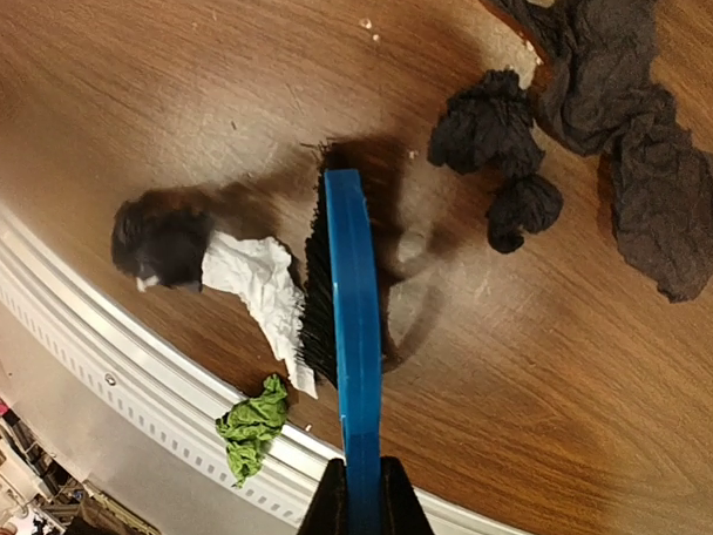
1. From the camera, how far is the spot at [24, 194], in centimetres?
Approximately 19.5 centimetres.
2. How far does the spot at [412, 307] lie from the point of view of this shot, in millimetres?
Close to 147 millimetres.
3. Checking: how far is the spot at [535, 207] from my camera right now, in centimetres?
Looks like 10.2 centimetres.
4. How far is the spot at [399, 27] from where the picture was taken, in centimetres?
Depth: 10.4 centimetres.
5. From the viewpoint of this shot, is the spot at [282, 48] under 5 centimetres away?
no
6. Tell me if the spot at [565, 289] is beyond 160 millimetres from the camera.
no
